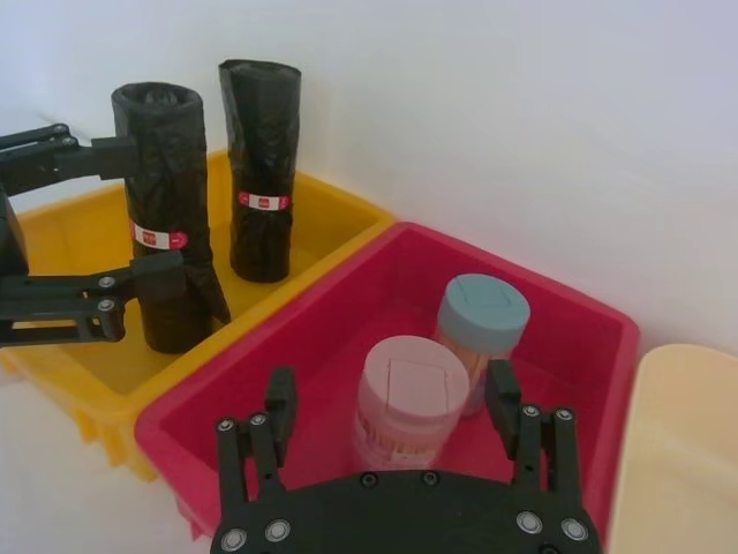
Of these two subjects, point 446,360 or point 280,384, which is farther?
point 446,360

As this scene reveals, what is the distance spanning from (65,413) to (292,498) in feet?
0.706

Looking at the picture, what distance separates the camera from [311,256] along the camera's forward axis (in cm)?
39.9

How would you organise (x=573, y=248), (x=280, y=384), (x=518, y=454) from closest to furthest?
(x=518, y=454) → (x=280, y=384) → (x=573, y=248)

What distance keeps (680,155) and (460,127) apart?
0.130 m

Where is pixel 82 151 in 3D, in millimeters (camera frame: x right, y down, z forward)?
(-122, -53, 189)

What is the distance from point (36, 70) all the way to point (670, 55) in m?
0.667

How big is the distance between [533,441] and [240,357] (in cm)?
14.0

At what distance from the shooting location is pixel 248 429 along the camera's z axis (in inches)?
5.42

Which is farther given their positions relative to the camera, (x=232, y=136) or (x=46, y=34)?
(x=46, y=34)

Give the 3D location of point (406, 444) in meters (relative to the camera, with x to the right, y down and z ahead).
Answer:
(0.016, 0.074, 0.200)

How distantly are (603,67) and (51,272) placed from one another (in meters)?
0.368

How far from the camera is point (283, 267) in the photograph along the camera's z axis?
0.366 metres

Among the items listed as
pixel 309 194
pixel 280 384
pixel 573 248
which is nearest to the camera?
pixel 280 384

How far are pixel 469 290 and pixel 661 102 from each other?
0.141 metres

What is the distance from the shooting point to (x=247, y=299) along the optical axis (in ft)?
1.143

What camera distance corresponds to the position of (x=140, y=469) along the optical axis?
22.7cm

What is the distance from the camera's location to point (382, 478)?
0.355 ft

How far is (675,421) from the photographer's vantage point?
0.921 feet

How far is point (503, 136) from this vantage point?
0.966 feet

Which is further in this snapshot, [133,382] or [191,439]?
[133,382]

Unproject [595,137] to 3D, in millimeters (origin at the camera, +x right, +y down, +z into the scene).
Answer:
(131, -81, 263)

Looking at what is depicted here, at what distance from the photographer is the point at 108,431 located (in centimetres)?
21.4
